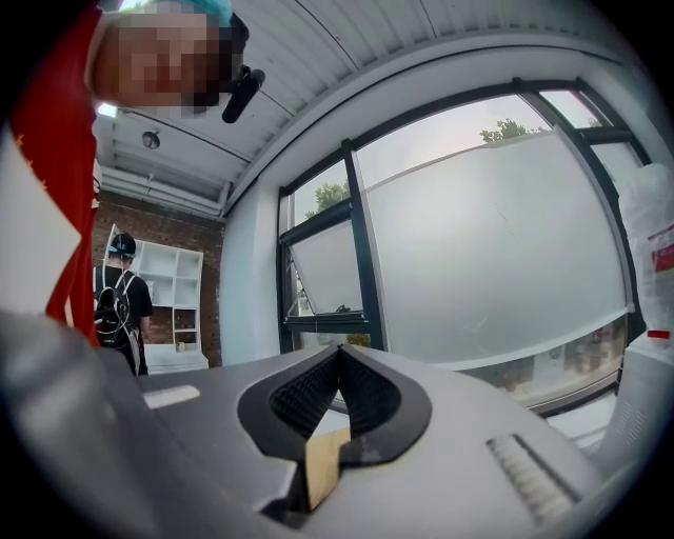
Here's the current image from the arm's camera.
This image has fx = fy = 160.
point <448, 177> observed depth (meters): 0.8
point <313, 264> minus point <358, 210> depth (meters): 0.4
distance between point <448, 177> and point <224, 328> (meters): 2.5
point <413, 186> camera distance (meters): 0.9
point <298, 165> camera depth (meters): 1.4
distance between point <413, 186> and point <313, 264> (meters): 1.0
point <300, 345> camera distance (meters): 1.4
